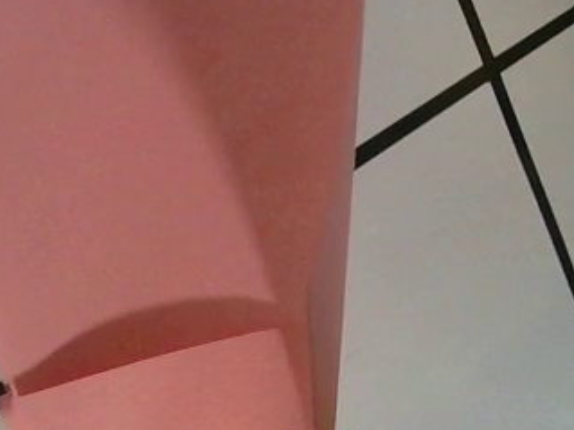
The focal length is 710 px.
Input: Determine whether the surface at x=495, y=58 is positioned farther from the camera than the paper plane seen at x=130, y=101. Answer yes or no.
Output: Yes
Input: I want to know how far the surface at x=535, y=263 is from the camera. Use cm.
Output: 17.3 centimeters
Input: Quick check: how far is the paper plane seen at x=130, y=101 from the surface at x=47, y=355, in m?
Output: 0.045 meters
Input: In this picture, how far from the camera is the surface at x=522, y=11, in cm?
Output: 16.8 centimeters
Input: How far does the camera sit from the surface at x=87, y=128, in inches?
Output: 4.7 inches
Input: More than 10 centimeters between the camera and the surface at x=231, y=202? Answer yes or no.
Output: Yes
